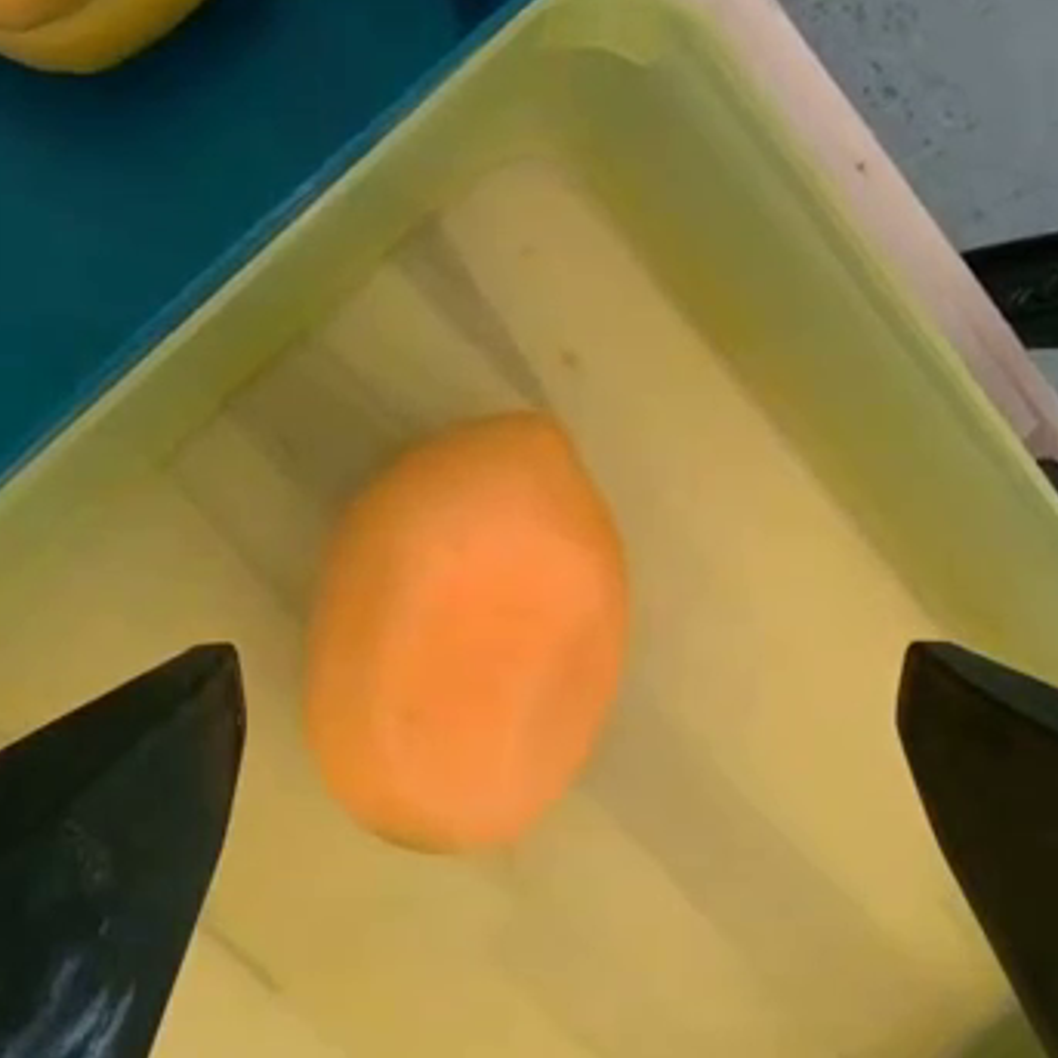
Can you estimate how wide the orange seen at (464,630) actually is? 5.1 cm.
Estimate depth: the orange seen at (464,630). 15.2 cm.
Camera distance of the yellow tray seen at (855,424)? 19.6 cm.
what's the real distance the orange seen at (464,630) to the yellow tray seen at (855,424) 9.5 cm.
